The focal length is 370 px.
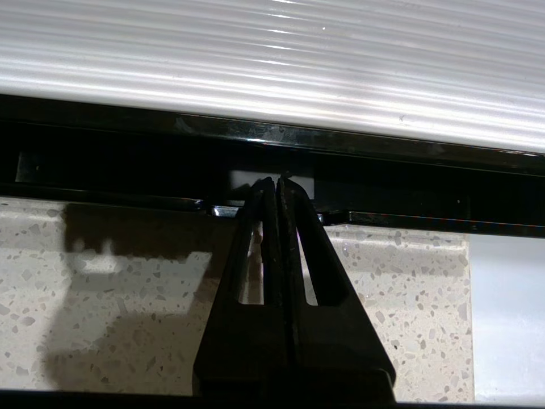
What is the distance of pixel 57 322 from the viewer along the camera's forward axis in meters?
0.145

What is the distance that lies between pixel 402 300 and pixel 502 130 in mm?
88

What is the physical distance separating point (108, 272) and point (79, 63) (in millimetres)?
89

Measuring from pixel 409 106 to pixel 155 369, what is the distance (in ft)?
0.452

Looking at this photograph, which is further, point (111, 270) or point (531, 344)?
point (531, 344)

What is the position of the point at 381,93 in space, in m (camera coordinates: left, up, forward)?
(-0.032, 0.033, 0.112)

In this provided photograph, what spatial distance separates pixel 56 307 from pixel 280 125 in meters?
0.120

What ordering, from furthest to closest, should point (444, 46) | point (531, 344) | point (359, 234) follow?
point (531, 344), point (359, 234), point (444, 46)

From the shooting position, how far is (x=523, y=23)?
12.6 cm

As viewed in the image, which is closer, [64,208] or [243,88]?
[243,88]

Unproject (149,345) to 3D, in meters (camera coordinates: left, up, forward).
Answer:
(0.052, -0.059, 0.151)

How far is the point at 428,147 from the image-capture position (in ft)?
0.367

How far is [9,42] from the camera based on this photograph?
94 millimetres

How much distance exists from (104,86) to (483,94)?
0.112 metres

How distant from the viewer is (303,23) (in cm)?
11.0

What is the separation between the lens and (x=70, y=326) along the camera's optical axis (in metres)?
0.146

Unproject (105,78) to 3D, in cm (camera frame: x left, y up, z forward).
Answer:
(4.5, 3.4, 9.7)

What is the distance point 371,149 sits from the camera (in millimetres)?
108

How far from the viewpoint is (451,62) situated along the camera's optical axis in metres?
0.118

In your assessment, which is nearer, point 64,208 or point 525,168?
point 525,168

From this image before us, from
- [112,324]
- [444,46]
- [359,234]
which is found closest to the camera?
[444,46]

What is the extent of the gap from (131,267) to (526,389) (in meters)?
0.341

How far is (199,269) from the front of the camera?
0.522 feet
